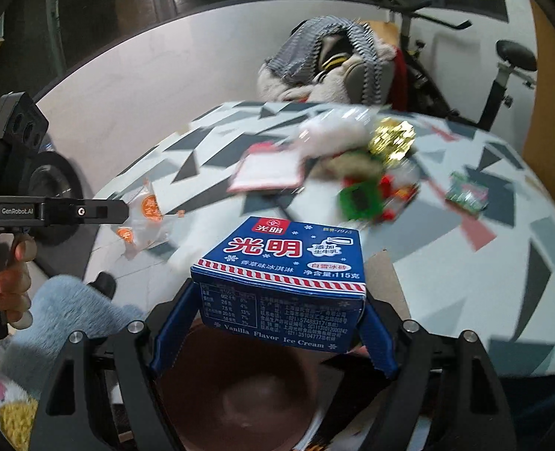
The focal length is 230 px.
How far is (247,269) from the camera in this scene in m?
0.104

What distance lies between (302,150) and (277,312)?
0.784 feet

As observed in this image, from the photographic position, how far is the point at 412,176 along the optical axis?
0.771 ft

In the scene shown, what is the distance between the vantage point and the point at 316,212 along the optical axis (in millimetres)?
255

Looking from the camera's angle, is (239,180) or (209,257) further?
(239,180)

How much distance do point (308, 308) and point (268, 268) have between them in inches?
1.04

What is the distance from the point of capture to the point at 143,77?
33.00 inches

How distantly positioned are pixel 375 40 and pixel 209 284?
1.033 m

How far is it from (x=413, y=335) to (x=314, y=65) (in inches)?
39.32

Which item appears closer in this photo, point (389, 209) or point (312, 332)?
point (312, 332)

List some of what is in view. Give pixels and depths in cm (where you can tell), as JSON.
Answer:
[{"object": "brown bin", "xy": [244, 403]}, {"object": "wrapper", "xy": [146, 215], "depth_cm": 15.9}]

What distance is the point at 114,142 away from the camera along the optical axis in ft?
3.227

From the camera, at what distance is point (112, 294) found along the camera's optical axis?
801 millimetres

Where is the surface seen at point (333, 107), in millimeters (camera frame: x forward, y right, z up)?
(543, 151, 316)

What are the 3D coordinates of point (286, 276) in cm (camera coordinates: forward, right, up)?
(9.8, 0.4, -2.2)

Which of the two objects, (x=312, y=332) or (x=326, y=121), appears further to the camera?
(x=326, y=121)

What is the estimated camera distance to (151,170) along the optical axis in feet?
1.413

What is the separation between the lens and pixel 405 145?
311 mm
